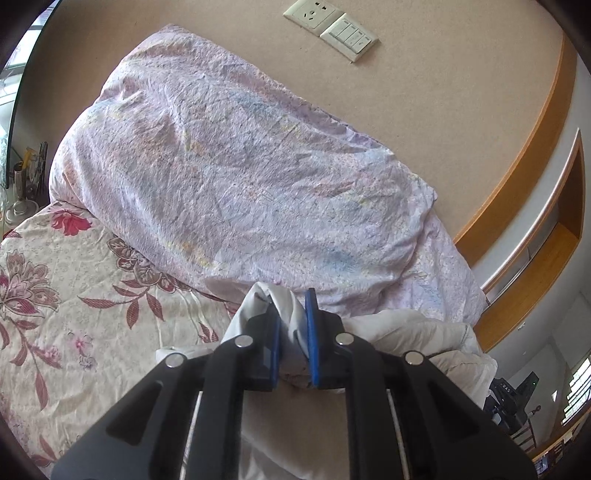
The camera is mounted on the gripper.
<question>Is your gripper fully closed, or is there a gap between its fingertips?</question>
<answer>It isn't fully closed, as there is a gap between the fingertips.</answer>
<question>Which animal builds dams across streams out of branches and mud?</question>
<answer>The beaver</answer>
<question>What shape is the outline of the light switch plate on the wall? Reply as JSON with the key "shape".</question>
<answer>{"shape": "rectangular"}</answer>
<question>From the viewpoint of this shot, is the point at <397, 157> under 20 centimeters away? (Y/N)</question>
<answer>N</answer>
<question>Checking: how far is the point at <210, 106> from my camera right now in cm? Answer in a sentence.</question>
<answer>From the lens, the point at <210, 106> is about 24.6 centimeters away.</answer>
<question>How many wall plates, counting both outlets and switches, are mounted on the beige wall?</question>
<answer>There are two wall plates on the beige wall.</answer>
<question>I need to know: is the crumpled lilac duvet at <236, 166> nearer the camera than the point at <160, 303> is? (Y/N)</question>
<answer>N</answer>
